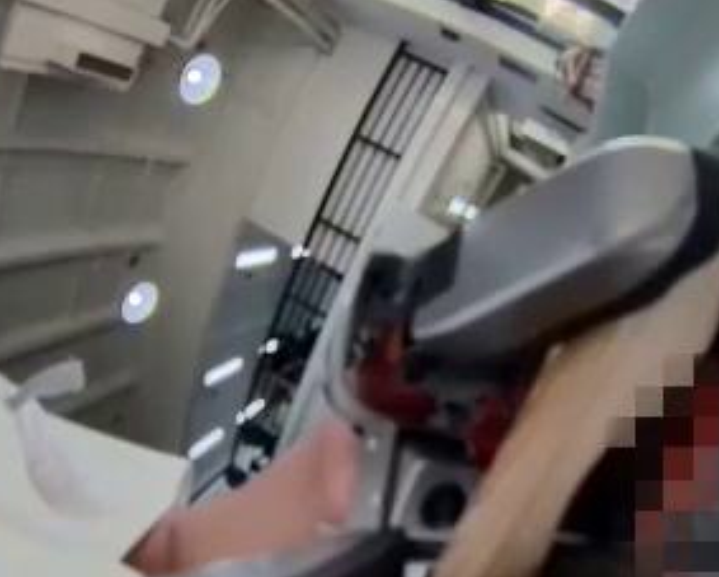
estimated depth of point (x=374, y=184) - 5.3 meters
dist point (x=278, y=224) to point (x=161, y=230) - 2.0 meters
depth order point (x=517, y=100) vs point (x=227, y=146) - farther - Point (x=227, y=146)
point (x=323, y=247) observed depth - 5.7 meters
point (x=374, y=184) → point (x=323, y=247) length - 1.2 meters
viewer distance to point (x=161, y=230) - 6.2 meters
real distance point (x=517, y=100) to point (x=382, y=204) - 2.2 meters
